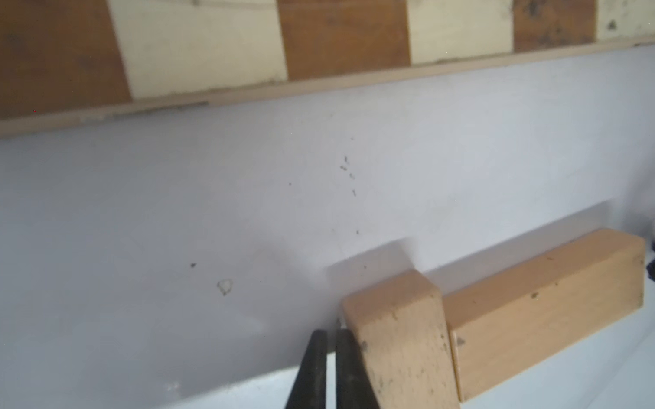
From the look of it, the point at column 158, row 271 is 3.2 inches from the camera.
The distance between the camera and the point at column 625, row 180 comes out to 4.7 inches.
Along the camera's viewing axis, the point at column 168, row 82 is 1.9 inches out.
